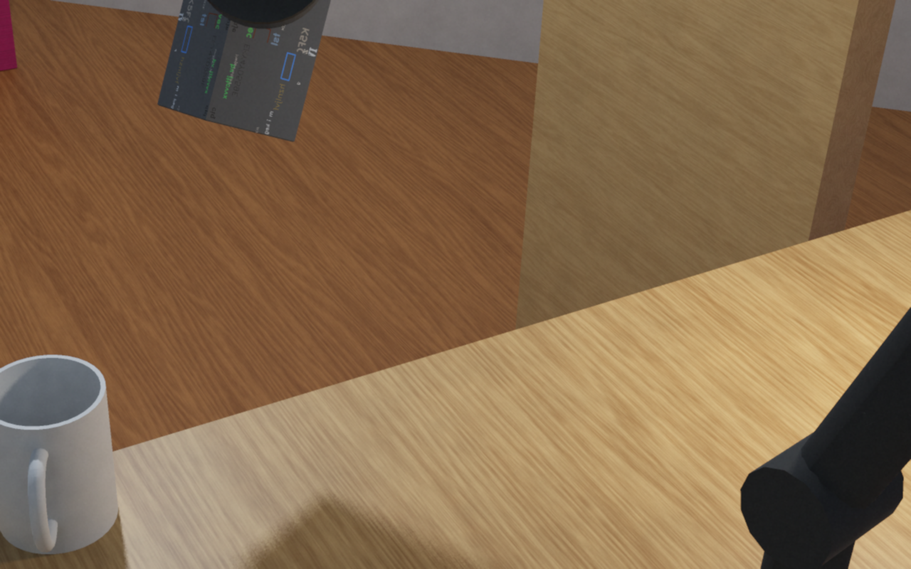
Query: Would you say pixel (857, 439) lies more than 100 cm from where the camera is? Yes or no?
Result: no
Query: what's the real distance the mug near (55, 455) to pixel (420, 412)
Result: 28.2 cm
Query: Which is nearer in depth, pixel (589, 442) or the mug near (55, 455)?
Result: the mug near (55, 455)
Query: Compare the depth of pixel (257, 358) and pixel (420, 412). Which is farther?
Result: pixel (257, 358)
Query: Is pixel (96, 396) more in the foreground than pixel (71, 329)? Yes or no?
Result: yes
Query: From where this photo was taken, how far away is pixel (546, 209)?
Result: 246.8 cm
